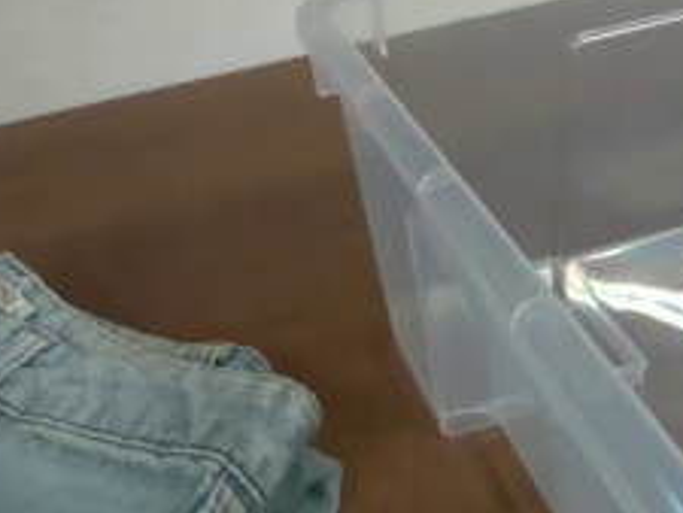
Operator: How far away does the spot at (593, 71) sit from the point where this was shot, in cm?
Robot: 37.4 cm
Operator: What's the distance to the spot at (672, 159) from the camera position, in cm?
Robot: 40.3 cm
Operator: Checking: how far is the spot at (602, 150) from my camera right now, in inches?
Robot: 15.5 in
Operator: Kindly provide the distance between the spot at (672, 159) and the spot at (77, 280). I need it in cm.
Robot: 26.4 cm
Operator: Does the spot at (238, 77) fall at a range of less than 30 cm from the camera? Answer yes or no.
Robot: No
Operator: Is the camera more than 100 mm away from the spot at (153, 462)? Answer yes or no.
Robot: Yes
